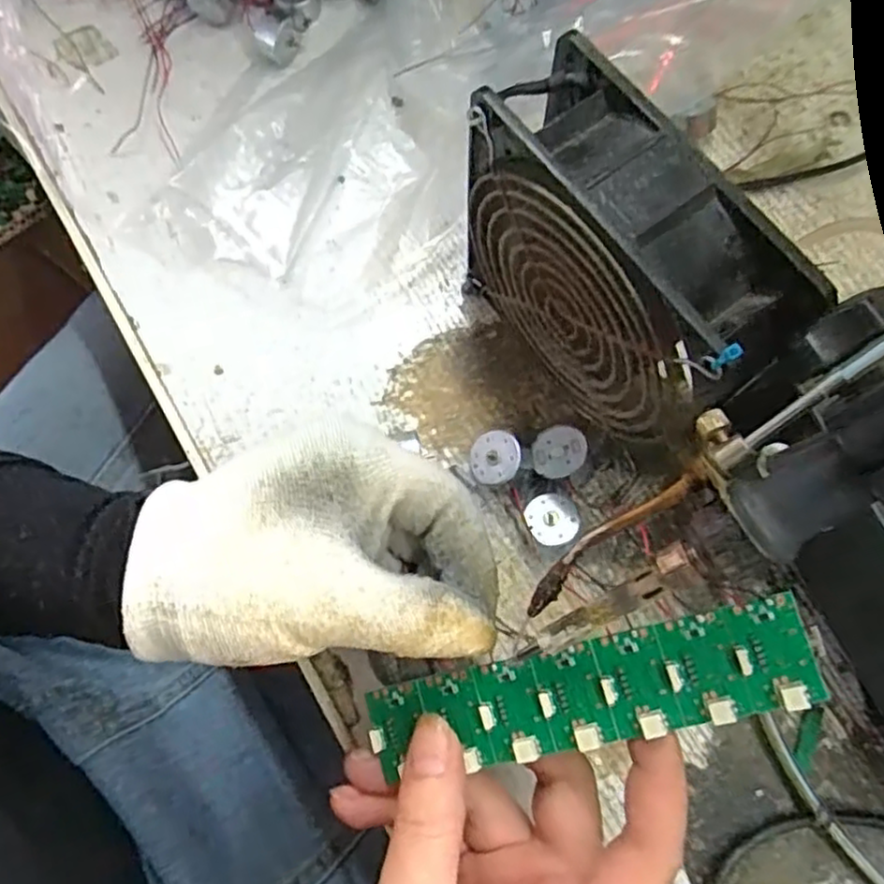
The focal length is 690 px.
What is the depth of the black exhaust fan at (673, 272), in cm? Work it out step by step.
Edges: (471, 95), (755, 376)
Physical size ≈ 14.8 cm
Size in pixels = √((755 - 471)² + (376 - 95)²) = 400 px
Depth = focal length × physical size / size in pixels = 690 × 14.8 / 400 = 25.5 cm
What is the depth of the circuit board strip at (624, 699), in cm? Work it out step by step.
Edges: (371, 750), (812, 645)
Physical size ≈ 14.1 cm
Size in pixels = √((812 - 371)² + (750 - 645)²) = 453 px
Depth = focal length × physical size / size in pixels = 690 × 14.1 / 453 = 21.5 cm
